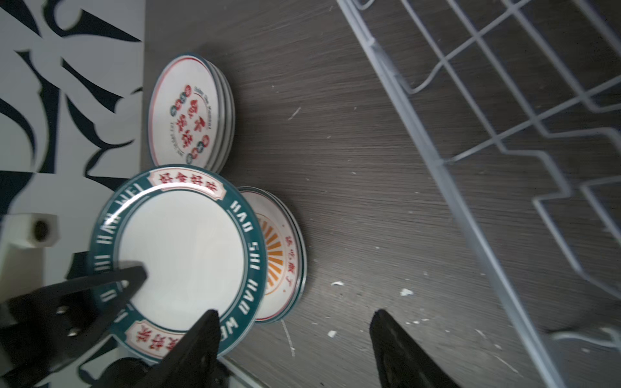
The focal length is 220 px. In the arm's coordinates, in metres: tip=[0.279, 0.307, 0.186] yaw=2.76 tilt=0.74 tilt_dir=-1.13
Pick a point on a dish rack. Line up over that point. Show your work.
Dish rack: at (404, 89)
Spot straight below the gripper: (386, 248)
Error right in the picture ≈ 0.017 m
Error up in the picture ≈ 0.158 m
Picture right, in the arm's axes = (cos(yaw), sin(yaw)) = (cos(2.76), sin(2.76)) = (-0.928, 0.372)
Picture up, in the arm's axes = (-sin(yaw), cos(yaw)) = (-0.372, -0.928)
Move = error right × picture right + error up × picture up = 0.017 × (-0.928, 0.372) + 0.158 × (-0.372, -0.928) = (-0.075, -0.140) m
Target = tip + move = (0.279, 0.307) + (-0.075, -0.140) = (0.204, 0.167) m
Distance to move = √((-0.075)² + (-0.140)²) = 0.159 m
Lined up to begin with (within 0.02 m)? 0.159 ≥ 0.02, so no
